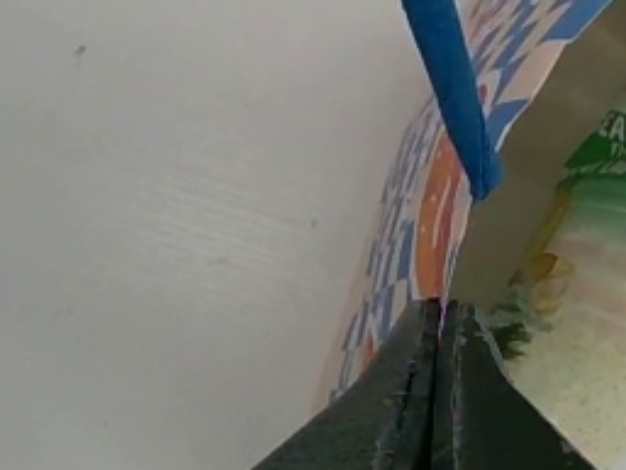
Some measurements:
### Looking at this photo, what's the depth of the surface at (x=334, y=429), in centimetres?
9.9 centimetres

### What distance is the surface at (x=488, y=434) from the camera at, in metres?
0.095 metres

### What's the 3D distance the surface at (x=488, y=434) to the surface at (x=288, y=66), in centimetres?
36.2 centimetres

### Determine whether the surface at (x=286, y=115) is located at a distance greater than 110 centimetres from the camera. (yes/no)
no

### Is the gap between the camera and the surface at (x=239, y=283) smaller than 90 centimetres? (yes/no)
yes

